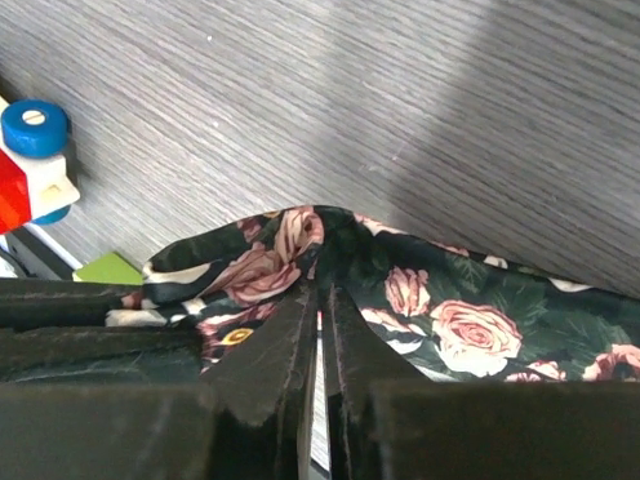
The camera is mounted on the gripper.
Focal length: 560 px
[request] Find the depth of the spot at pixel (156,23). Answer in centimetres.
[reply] Somewhere near 18.8 centimetres.
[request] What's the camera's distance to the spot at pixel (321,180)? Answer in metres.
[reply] It's roughly 0.175 metres from the lens.
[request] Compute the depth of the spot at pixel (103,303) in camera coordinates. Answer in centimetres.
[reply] Maybe 11.4 centimetres.
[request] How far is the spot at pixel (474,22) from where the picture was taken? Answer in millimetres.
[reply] Roughly 122 millimetres from the viewpoint.
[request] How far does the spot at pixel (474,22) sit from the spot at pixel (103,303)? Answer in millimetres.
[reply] Best guess: 100 millimetres.
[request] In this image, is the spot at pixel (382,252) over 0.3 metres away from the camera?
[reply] no
